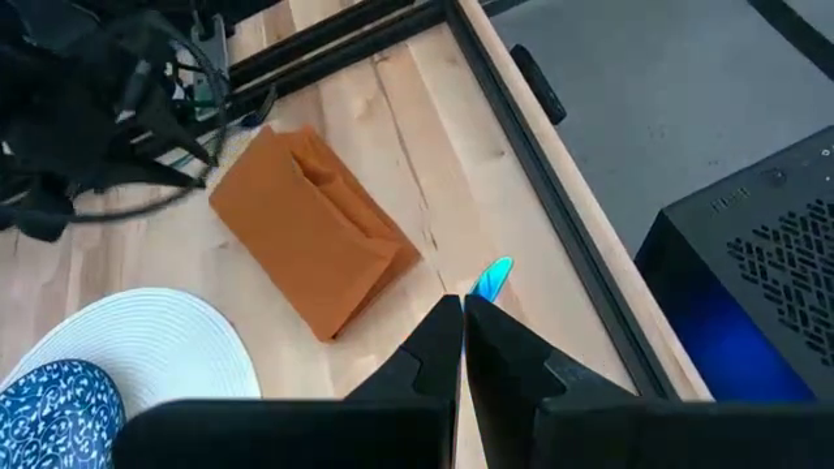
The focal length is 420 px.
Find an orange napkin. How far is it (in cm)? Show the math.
Location: (331, 249)
Edge pixels: (261, 265), (357, 182)
Apparent size = sqrt((357 - 261)^2 + (265 - 182)^2) = 127 px
Actual size: about 12.9 cm
Depth = focal length * actual size / apparent size = 420 * 12.9 / 127 = 42.7 cm
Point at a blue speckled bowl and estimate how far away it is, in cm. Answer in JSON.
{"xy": [61, 409], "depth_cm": 42.4}
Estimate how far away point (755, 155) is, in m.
1.051
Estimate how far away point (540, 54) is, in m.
1.360
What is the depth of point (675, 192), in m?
1.073
